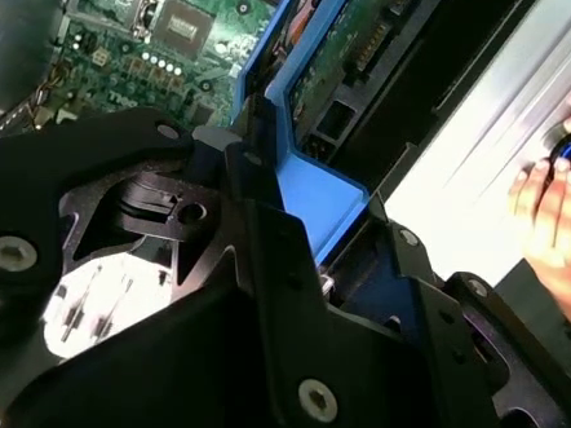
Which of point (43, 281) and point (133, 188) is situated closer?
point (43, 281)

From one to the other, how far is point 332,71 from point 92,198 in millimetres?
76

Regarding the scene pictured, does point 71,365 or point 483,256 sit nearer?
point 71,365

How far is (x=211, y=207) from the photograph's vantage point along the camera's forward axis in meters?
0.112

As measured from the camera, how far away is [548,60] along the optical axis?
45.7 centimetres

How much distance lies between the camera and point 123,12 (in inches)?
15.81

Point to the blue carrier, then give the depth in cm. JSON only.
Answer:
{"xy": [319, 189], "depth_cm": 13.1}

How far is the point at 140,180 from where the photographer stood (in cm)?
10.2

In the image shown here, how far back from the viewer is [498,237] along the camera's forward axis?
56.4 cm

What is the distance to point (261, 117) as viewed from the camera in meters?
0.149

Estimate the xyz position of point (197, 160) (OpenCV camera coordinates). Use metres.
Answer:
(-0.020, -0.012, 0.114)

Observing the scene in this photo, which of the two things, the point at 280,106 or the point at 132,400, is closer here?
the point at 132,400

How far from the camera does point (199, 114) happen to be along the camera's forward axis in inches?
17.92

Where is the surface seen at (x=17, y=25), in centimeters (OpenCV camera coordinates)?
(-17.6, -12.4, 32.1)

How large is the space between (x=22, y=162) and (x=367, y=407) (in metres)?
0.066

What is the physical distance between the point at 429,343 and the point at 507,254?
53.3 cm

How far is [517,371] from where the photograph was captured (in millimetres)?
109
